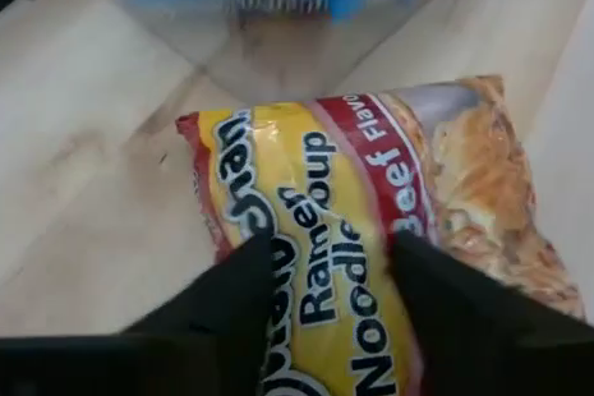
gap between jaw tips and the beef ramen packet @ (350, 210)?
0.020 metres.
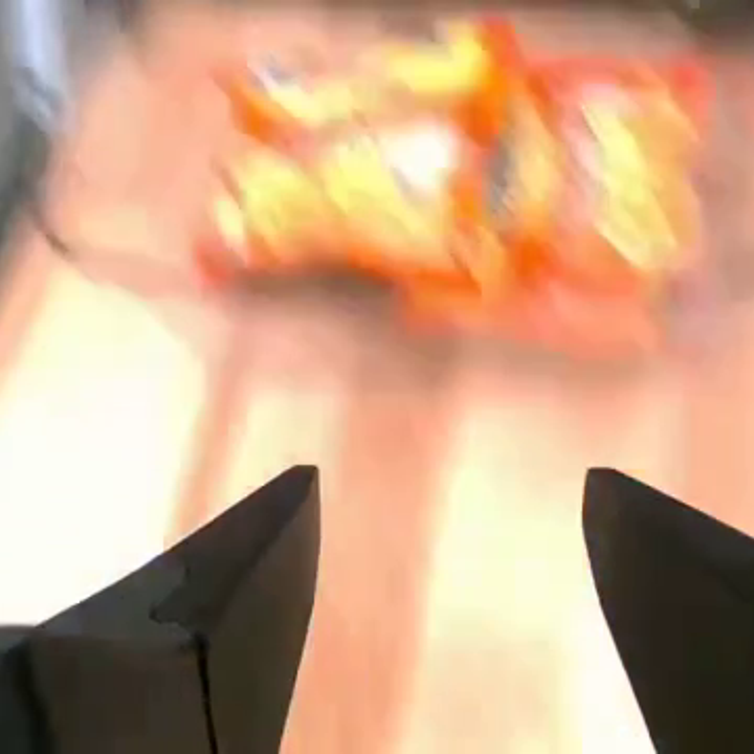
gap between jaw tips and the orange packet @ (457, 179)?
0.164 metres.
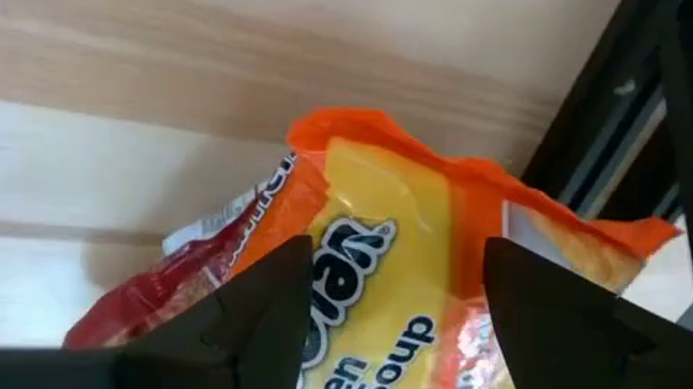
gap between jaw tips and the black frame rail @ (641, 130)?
0.114 metres.
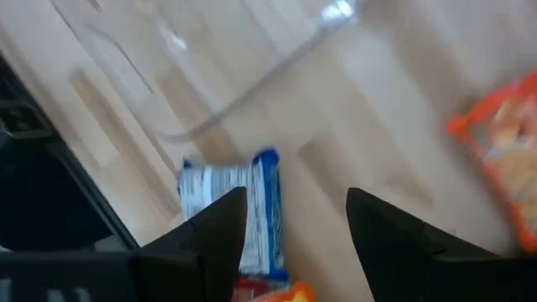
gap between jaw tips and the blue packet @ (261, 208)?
0.147 metres.
